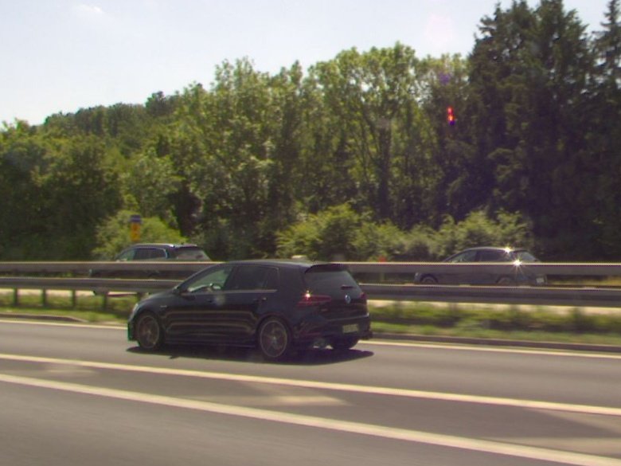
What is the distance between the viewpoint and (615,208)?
48557 millimetres

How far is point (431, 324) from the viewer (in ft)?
50.2

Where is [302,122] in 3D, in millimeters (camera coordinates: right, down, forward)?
(-552, -9377, 70327)

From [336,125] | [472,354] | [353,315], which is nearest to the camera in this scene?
[353,315]

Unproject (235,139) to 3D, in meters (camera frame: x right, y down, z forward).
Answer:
(-5.59, -6.98, 63.61)

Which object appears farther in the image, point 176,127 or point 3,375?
point 176,127

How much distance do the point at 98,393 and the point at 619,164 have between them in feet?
153

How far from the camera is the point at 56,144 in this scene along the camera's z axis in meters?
56.5

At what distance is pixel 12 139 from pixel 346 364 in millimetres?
49044

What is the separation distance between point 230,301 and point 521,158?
4329cm

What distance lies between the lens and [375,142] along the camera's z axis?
75463mm

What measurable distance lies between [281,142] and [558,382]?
2348 inches

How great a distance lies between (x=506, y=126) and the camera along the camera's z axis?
57542 mm

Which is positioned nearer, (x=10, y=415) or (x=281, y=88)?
(x=10, y=415)

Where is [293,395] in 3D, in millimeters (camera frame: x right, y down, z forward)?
(-166, 1708, 8703)

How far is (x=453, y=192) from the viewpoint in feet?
203

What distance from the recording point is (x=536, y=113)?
5261cm

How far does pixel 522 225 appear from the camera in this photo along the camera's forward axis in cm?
4946

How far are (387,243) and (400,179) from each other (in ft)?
91.8

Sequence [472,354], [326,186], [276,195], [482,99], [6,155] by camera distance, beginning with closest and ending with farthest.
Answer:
[472,354] < [6,155] < [482,99] < [276,195] < [326,186]

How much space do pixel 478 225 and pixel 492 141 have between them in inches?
437

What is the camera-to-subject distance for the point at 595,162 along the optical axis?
49.6 meters

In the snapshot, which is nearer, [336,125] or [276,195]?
[276,195]
